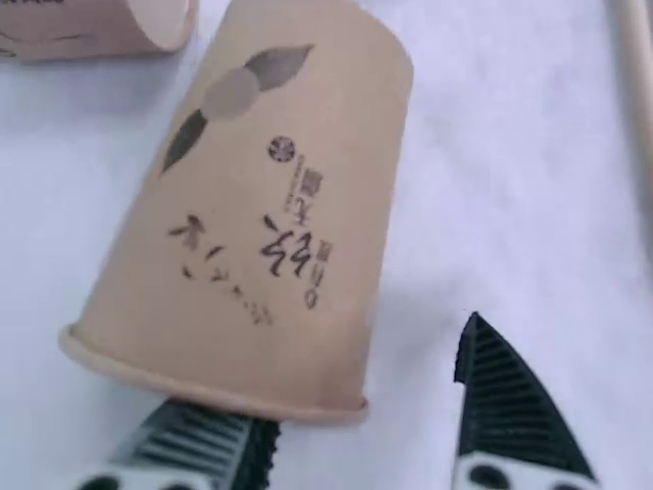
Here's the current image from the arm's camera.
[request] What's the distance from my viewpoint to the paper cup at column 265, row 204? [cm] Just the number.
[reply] 9.8
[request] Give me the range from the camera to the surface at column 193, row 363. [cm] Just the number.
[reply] 9.1
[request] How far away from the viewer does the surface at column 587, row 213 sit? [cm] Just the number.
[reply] 12.9
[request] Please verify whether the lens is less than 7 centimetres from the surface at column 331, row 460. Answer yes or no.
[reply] no
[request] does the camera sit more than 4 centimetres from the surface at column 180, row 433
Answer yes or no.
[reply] yes
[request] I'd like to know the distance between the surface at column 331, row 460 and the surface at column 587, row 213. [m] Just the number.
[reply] 0.104
